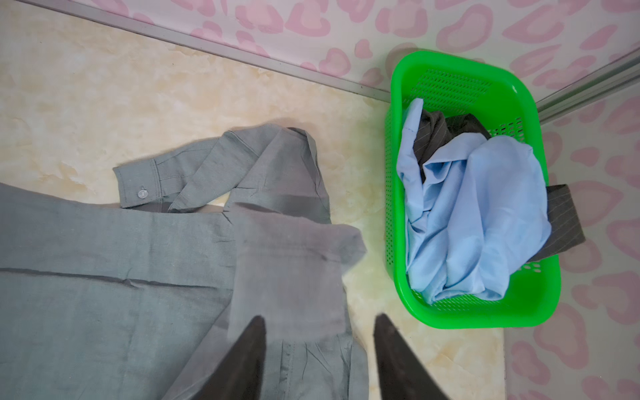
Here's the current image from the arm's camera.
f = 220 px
(1) Work out how far the spot at (570, 27) is from the camera's viewpoint. [centimeters]
Solution: 30.5
(2) The spot at (530, 49) is how far from the camera, in centimeters?
Solution: 34.1
(3) Depth to the spot at (353, 189), please. [centimeters]
Solution: 39.1
